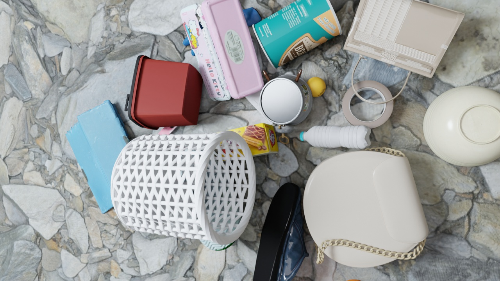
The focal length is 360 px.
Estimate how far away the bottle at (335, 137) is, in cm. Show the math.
Endpoints: (299, 136), (369, 136)
True size ≈ 13.6 cm
Size in the image = 369 - 299 = 70 px
Distance = focal length · true size / size in the image = 360 · 13.6 / 70 = 69.9 cm
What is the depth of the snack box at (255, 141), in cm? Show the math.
Endpoints: (229, 130), (278, 151)
True size ≈ 11.0 cm
Size in the image = √((278 - 229)² + (151 - 130)²) = 53 px
Distance = focal length · true size / size in the image = 360 · 11.0 / 53 = 74.7 cm
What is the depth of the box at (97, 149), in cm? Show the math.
Endpoints: (73, 126), (111, 208)
True size ≈ 21.6 cm
Size in the image = √((111 - 73)² + (208 - 126)²) = 90 px
Distance = focal length · true size / size in the image = 360 · 21.6 / 90 = 86.4 cm
